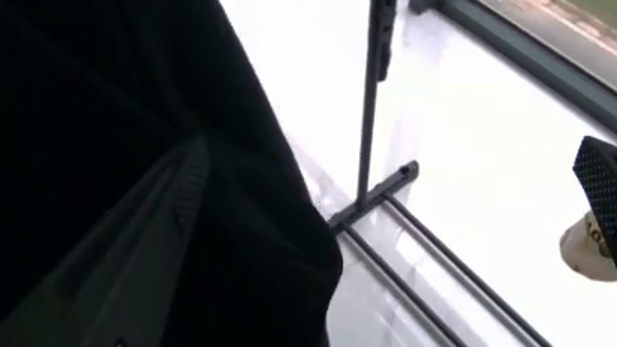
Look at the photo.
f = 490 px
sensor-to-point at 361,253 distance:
4.1 ft
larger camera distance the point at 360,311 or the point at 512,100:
The point at 512,100
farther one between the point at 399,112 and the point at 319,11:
The point at 319,11
